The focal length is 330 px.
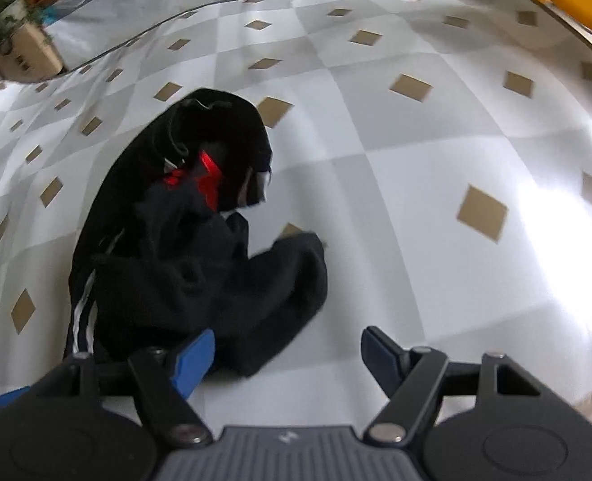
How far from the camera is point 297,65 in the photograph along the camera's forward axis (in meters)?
0.461

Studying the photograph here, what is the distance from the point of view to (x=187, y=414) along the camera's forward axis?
60 millimetres

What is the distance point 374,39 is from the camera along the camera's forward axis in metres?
0.459

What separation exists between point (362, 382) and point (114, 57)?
92.3cm

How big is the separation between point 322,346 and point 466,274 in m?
0.127

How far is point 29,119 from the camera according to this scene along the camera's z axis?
0.615 metres

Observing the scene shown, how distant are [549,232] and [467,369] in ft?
0.814

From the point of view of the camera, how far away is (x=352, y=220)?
11.07 inches

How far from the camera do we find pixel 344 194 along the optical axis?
0.296 m

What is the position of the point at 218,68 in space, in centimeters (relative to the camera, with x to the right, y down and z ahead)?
(-13.1, -29.8, 51.2)

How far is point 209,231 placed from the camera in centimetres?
23.5

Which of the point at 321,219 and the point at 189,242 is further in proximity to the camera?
the point at 321,219

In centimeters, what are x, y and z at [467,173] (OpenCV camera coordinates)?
(16.3, -6.5, 28.7)

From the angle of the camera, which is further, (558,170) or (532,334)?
(558,170)

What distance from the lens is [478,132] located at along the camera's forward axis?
1.030 ft

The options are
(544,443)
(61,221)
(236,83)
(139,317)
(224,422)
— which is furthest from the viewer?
(236,83)

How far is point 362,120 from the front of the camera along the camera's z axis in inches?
13.36

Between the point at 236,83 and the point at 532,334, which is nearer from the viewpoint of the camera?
the point at 532,334

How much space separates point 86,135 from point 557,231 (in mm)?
698

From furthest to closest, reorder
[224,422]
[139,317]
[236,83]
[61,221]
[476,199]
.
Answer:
[236,83] → [61,221] → [476,199] → [224,422] → [139,317]

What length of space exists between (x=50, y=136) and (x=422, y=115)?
0.698 meters

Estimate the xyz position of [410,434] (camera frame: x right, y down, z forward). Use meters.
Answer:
(0.022, 0.037, 0.054)

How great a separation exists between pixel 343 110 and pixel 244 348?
26.9 centimetres
